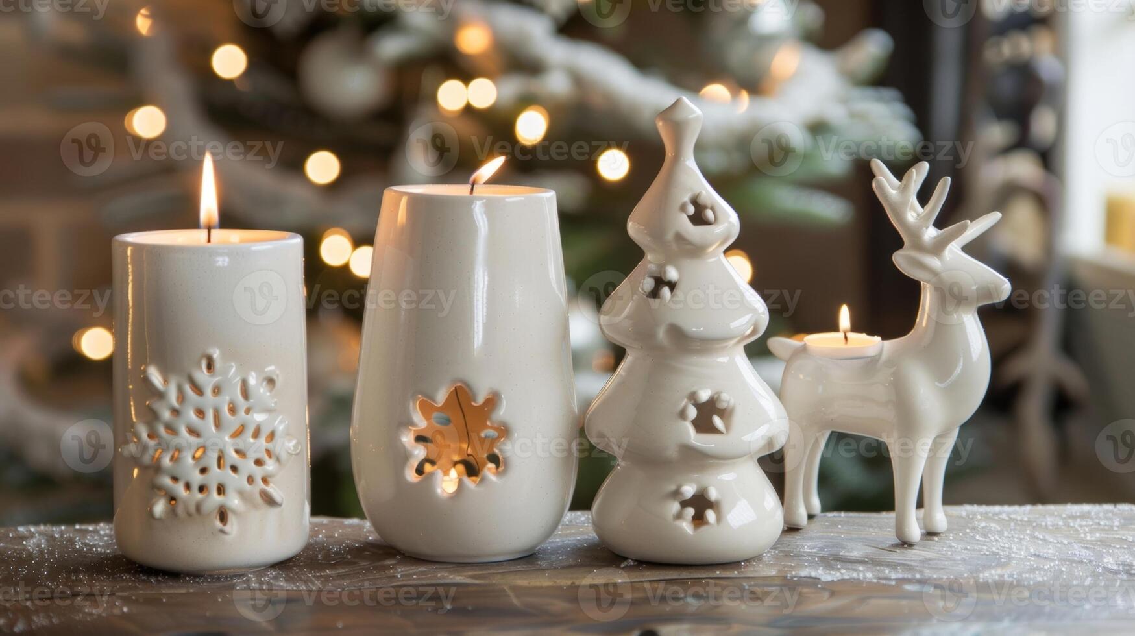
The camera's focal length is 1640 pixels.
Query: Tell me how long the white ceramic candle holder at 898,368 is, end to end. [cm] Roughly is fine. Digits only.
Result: 15
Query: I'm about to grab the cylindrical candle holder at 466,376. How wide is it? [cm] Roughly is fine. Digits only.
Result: 8
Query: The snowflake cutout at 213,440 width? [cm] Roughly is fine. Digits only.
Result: 7
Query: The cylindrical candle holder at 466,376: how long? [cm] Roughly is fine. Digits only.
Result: 15
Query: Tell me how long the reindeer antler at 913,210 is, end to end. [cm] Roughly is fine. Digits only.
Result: 5
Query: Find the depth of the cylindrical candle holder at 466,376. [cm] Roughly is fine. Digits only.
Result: 66
